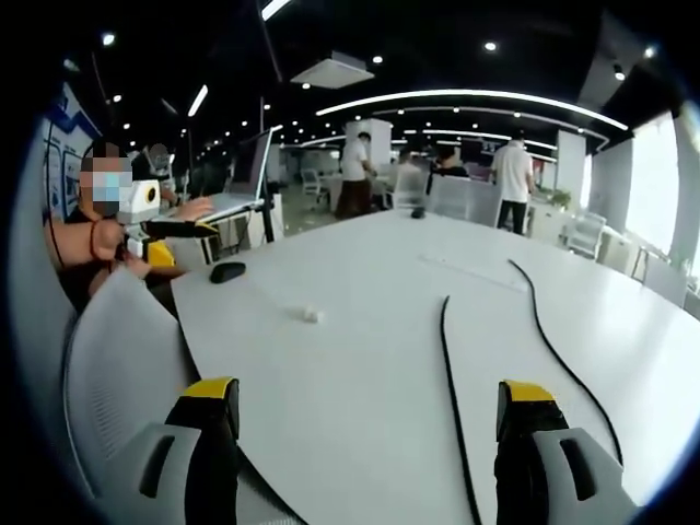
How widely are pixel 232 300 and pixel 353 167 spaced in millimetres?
3704

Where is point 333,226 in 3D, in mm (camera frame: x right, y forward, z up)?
(-108, 910, 182)

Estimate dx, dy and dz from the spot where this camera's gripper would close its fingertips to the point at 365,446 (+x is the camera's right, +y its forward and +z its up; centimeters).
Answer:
(0.2, 6.2, -11.6)

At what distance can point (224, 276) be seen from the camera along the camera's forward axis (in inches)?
19.53

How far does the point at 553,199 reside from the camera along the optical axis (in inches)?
102.15

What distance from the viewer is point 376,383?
0.267m

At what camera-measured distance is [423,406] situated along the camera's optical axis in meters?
0.231

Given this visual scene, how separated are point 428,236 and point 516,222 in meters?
2.209

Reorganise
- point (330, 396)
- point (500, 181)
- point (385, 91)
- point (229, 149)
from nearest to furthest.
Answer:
point (330, 396)
point (500, 181)
point (385, 91)
point (229, 149)

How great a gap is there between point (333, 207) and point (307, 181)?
3.437 feet

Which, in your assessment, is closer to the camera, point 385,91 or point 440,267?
point 440,267

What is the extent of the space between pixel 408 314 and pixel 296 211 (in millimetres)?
4766

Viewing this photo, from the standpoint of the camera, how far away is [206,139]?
3.795 meters

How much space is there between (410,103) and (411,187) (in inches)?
122.16

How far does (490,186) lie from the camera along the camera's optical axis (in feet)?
3.505

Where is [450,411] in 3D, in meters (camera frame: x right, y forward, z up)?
(0.104, 0.220, -0.162)

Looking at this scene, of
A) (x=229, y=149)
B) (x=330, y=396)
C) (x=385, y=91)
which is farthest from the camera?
(x=229, y=149)

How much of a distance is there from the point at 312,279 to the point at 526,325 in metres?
0.460

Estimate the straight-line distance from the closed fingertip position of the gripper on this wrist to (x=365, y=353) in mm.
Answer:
197

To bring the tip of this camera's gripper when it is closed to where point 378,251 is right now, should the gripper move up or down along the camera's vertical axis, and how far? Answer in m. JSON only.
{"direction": "up", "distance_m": 0.124}

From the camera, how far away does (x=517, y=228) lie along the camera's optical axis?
7.449 feet

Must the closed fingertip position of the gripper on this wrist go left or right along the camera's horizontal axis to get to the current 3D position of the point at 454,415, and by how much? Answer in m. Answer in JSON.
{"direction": "right", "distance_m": 0.104}

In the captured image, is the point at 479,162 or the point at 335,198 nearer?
the point at 479,162

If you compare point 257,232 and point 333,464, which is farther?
point 257,232

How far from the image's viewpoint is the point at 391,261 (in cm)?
60.3

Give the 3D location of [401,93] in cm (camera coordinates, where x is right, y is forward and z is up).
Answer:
(76.0, 325.8, 326.2)

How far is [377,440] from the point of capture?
0.195 m
